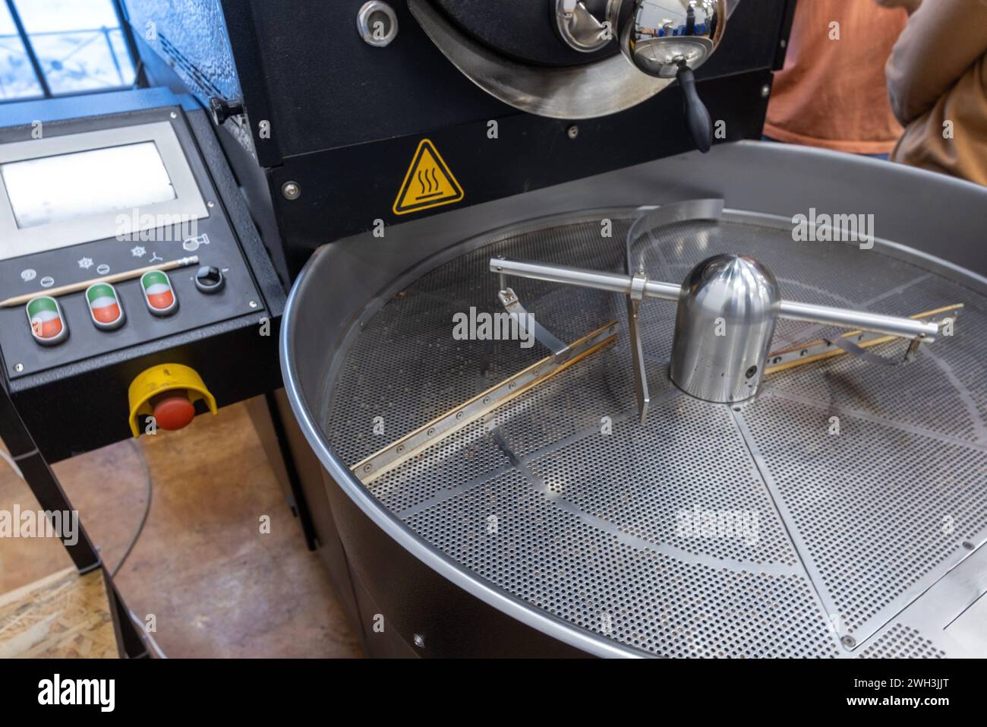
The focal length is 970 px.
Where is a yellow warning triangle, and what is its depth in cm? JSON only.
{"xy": [427, 181], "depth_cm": 125.6}
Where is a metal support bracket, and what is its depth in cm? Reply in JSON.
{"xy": [637, 345], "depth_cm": 115.2}
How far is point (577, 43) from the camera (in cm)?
118.6
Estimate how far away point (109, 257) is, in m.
1.265
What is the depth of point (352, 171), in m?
1.199
